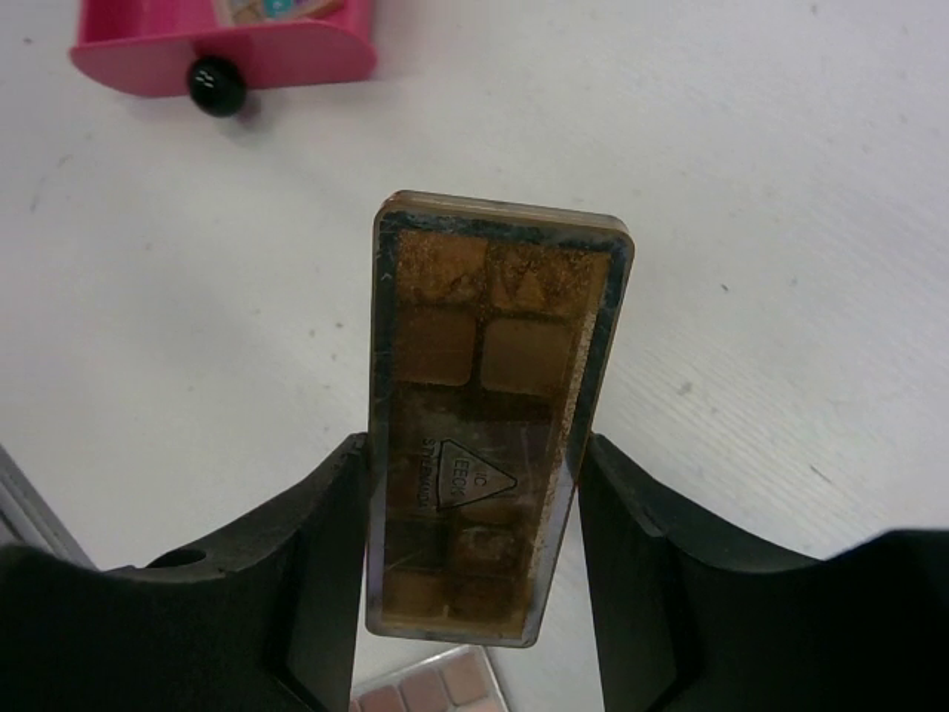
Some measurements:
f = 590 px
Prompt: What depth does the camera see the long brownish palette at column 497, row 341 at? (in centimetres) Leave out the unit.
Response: 12.3

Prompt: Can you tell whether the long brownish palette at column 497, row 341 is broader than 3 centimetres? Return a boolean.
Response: True

